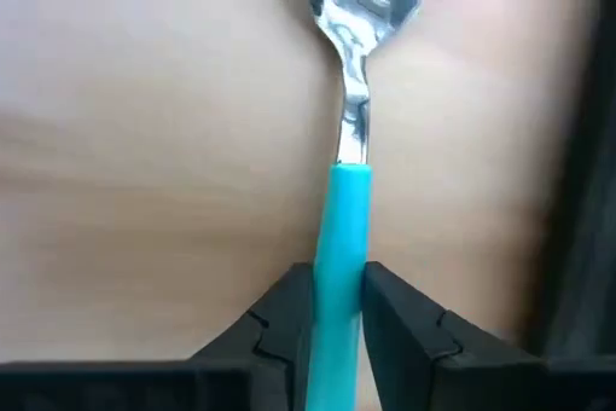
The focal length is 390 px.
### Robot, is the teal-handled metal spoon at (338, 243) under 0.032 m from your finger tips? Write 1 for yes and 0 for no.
1

